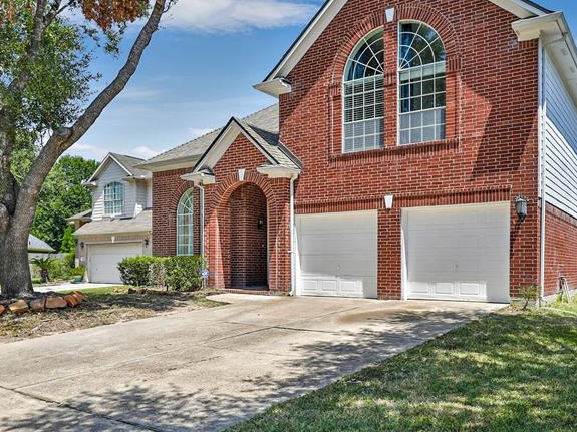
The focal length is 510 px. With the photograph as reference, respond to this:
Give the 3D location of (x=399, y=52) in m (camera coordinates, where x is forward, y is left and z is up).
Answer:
(12.69, -2.81, 4.03)

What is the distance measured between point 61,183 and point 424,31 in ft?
116

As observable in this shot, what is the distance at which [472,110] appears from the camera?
1140cm

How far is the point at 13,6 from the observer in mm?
12347

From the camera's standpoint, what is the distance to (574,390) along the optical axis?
14.7 ft

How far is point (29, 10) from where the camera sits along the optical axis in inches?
539

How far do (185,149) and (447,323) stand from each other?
14.9 meters

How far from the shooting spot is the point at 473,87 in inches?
450

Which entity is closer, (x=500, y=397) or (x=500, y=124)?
(x=500, y=397)

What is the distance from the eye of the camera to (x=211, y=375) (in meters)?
5.78

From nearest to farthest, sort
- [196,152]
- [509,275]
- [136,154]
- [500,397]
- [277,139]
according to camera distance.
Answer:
[500,397] < [509,275] < [277,139] < [196,152] < [136,154]

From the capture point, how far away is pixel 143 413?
14.8 feet

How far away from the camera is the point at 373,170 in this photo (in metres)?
12.7

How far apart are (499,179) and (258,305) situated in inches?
245

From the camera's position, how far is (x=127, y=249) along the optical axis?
26.5 m

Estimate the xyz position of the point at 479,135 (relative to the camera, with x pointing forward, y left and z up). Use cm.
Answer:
(1125, -433, 181)

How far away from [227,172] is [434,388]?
11353 mm

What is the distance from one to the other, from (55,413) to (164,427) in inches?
46.8

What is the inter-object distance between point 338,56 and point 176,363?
975cm

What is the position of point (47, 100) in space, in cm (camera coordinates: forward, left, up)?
(1132, 488, 233)

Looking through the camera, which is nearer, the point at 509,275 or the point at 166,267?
the point at 509,275

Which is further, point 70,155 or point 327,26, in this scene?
point 70,155

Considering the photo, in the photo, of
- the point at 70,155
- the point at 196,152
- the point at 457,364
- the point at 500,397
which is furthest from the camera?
the point at 70,155
